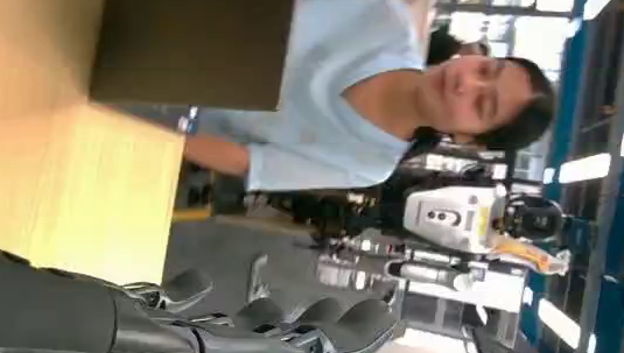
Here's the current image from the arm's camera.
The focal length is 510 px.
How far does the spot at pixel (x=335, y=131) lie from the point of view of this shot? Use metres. 1.034 m.
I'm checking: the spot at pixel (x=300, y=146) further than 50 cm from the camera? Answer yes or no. Yes.
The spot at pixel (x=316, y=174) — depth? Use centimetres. 106.7 cm.
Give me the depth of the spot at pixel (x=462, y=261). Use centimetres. 225.7 cm.
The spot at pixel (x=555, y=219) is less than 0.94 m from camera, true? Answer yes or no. No.
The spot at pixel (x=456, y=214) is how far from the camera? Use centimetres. 209.0 cm.
